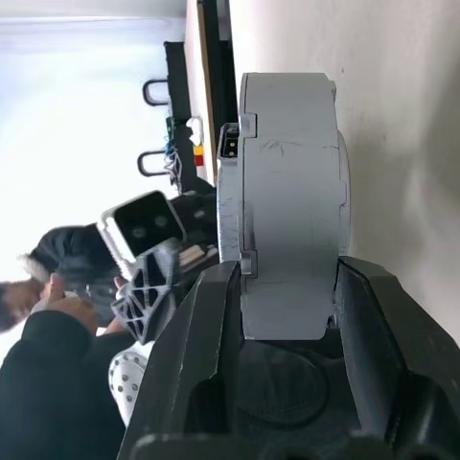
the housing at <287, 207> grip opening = 3 cm
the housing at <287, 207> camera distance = 9 cm
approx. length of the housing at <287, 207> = 8 cm
